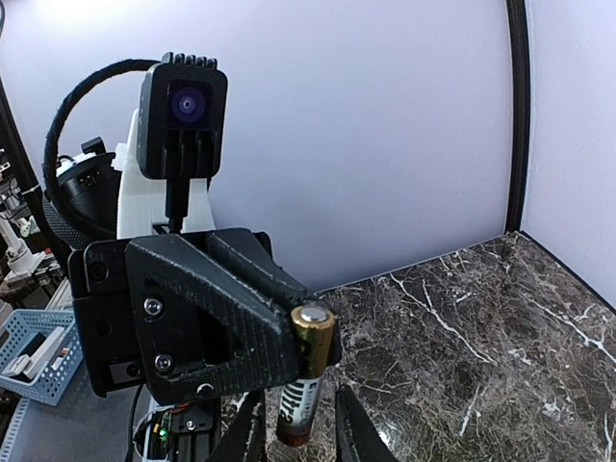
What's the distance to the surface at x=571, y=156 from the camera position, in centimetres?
48.9 centimetres
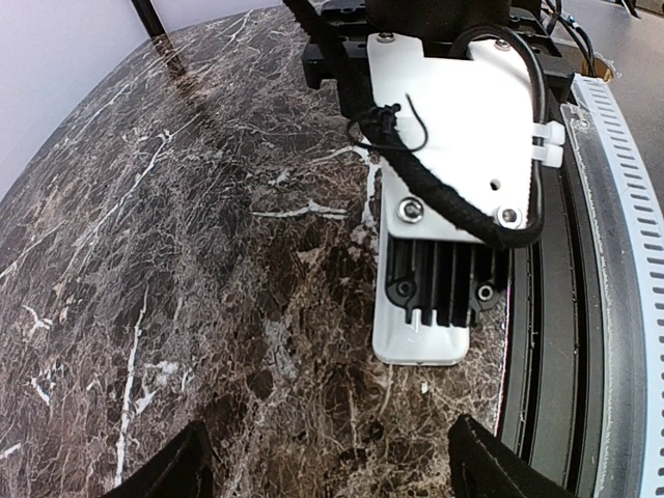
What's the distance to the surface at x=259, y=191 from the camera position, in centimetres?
26.9 centimetres
